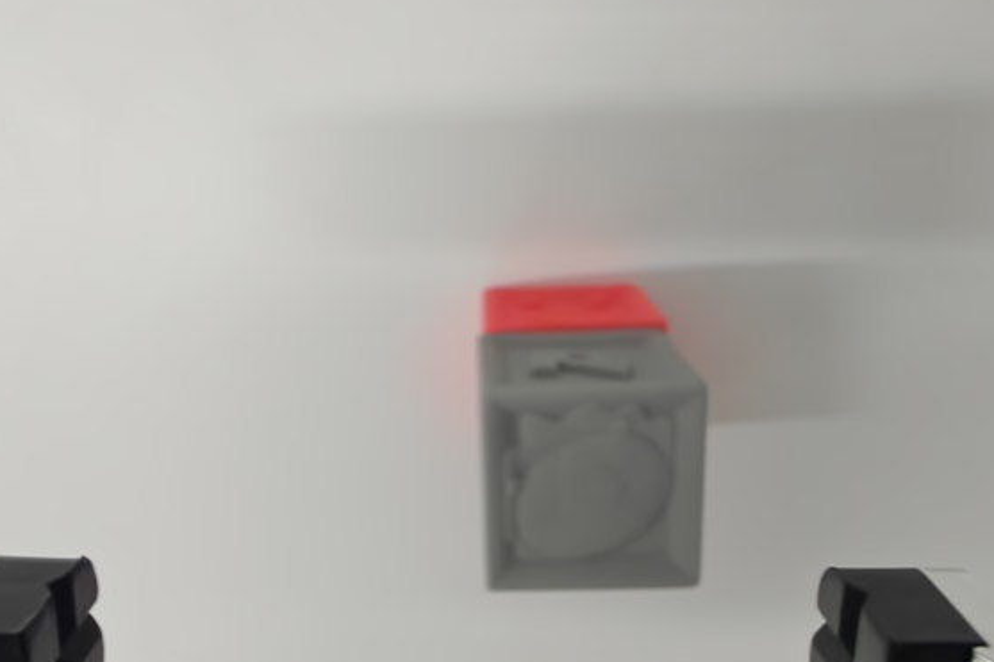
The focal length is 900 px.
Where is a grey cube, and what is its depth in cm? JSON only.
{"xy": [595, 416], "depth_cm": 21.9}
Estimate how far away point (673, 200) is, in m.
0.31
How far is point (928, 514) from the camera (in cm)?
33.9
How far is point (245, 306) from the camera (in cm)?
31.6
